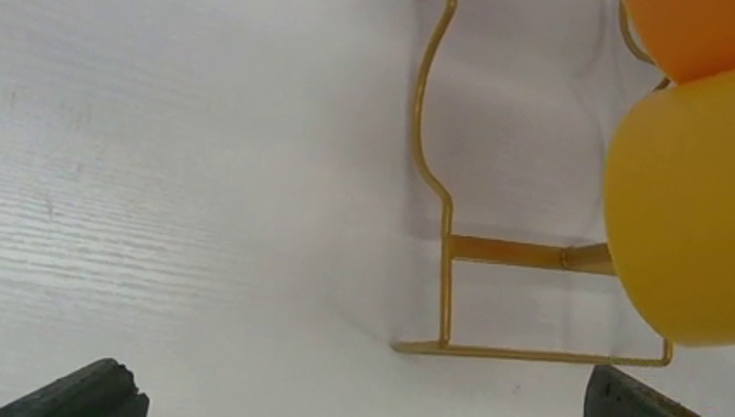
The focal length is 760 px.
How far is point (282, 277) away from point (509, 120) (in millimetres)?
167

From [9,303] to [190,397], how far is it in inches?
3.45

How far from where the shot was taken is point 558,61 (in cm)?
46.6

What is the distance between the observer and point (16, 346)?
317 millimetres

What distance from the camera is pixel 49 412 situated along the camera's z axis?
0.111 metres

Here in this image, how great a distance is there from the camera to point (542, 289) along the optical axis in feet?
1.432

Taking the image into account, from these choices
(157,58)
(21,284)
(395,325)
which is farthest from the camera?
(395,325)

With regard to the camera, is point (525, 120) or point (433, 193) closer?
point (433, 193)

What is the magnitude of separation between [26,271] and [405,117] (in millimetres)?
205

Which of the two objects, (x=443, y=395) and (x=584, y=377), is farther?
(x=584, y=377)

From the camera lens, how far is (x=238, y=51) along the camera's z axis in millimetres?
381

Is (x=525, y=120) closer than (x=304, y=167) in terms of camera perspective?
No

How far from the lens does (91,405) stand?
12.3cm

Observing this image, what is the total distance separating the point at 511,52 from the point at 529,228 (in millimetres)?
104

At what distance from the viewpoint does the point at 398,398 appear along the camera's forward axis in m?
0.388

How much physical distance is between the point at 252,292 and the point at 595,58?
0.265 meters

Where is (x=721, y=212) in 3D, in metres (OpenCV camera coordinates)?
(0.091, 0.001, 0.191)

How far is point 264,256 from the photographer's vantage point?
369 mm

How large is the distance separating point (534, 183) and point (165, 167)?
21.1 cm

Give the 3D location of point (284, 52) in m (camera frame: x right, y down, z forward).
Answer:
(-0.042, -0.077, 0.391)

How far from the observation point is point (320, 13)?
40.3cm

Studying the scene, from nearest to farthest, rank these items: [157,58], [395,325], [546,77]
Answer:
[157,58] → [395,325] → [546,77]

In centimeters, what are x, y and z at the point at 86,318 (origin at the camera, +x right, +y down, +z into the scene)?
(-12.4, 4.9, 33.0)
